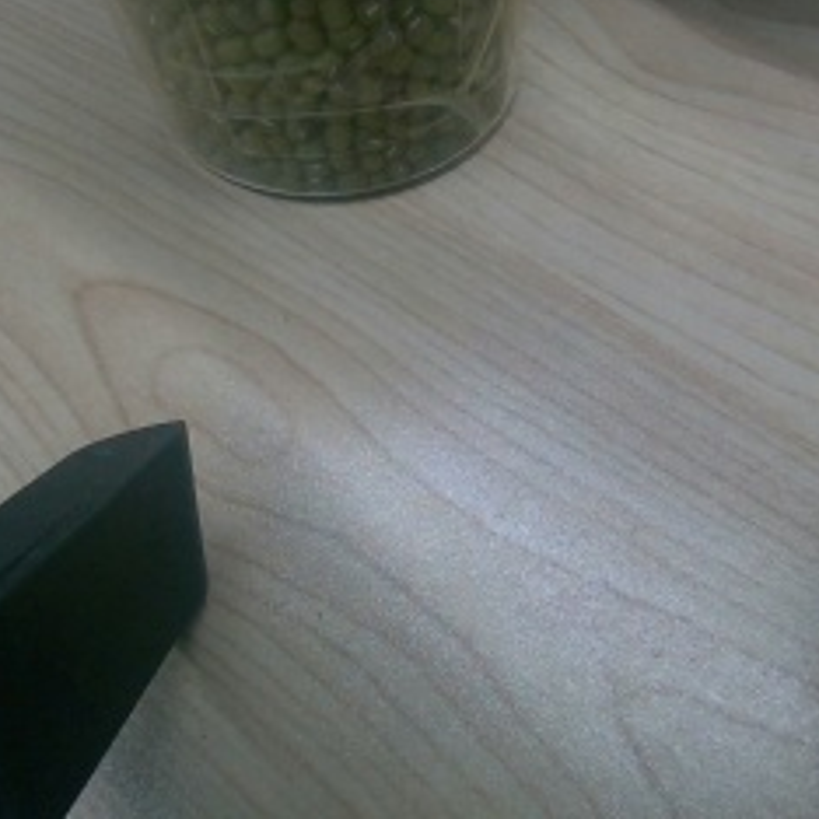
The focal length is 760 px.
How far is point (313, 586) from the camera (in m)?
0.102
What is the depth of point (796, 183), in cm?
13.3
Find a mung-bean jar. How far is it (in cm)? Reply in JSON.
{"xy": [320, 75], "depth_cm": 11.3}
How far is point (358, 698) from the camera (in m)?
0.095
